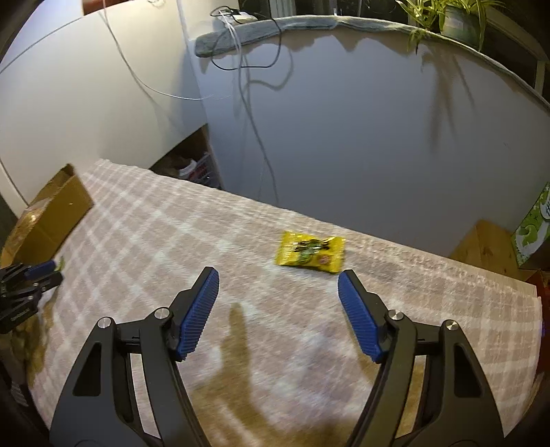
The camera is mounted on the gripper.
The estimated depth of pixel column 207, row 378 from the camera is 0.10 metres.
Depth comparison of pixel column 211, row 312 and pixel column 402, row 59: the farther is pixel column 402, row 59.
Pixel column 101, row 242 sits 0.19 metres from the camera.
Checking pixel column 157, row 53 against pixel column 202, row 301, the farther from the camera turns out to be pixel column 157, row 53.
The distance between the lens and pixel column 250, row 309 is 0.13 metres.
The 3D distance between pixel column 157, row 53 and pixel column 202, row 301 comes to 0.65 metres.
